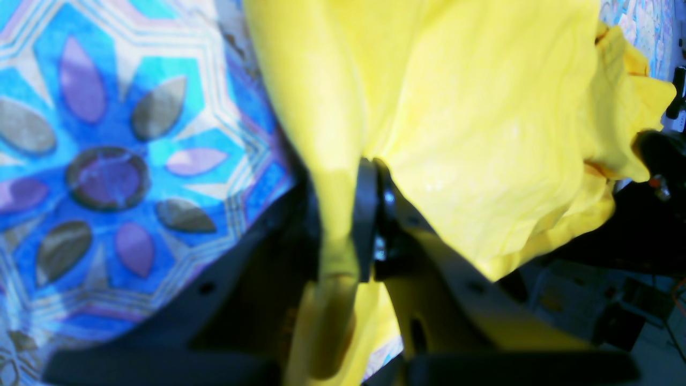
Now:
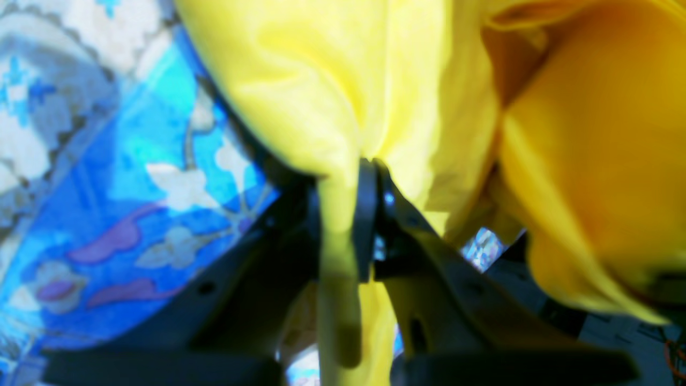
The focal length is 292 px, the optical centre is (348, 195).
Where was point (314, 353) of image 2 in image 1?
hidden
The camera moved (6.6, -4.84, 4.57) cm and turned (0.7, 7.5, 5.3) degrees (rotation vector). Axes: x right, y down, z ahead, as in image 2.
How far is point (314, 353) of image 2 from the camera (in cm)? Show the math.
Same point in image 1: hidden, so can't triangulate
Depth by eye ≈ 15.3 cm
